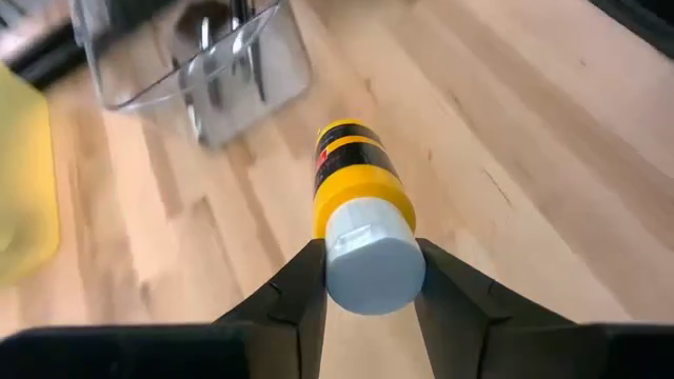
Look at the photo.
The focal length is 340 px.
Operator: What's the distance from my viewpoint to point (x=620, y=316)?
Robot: 7.8 inches
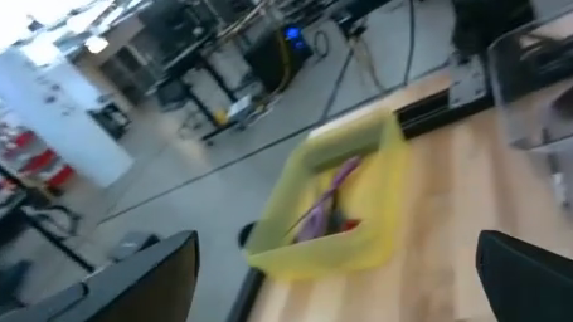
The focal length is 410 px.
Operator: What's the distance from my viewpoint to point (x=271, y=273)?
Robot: 20.7 inches
